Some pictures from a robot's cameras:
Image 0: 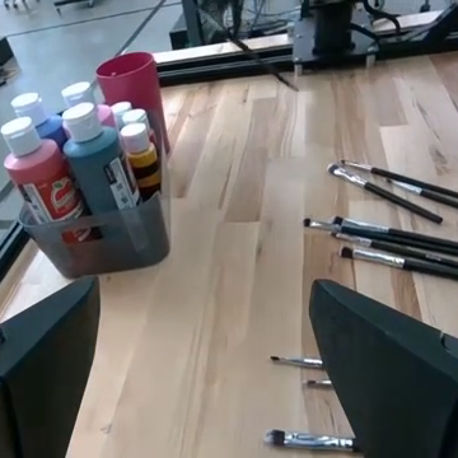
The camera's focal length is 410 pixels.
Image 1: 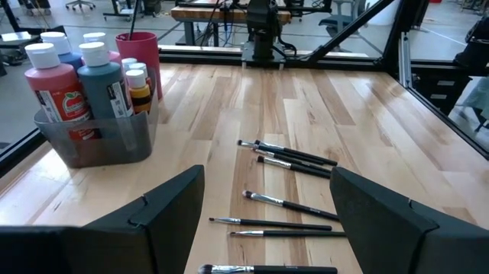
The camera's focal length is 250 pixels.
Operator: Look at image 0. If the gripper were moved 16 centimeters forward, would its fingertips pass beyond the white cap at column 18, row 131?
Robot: No
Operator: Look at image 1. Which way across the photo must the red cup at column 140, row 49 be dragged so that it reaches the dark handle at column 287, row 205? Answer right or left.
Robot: Right
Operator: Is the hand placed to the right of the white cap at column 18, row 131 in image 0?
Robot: Yes
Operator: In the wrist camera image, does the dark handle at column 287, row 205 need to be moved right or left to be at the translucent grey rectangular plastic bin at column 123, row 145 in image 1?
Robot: Left
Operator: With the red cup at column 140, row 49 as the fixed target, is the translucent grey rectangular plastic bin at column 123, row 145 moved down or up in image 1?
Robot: Up
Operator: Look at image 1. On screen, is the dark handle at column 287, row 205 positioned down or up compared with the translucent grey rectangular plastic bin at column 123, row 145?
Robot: Down
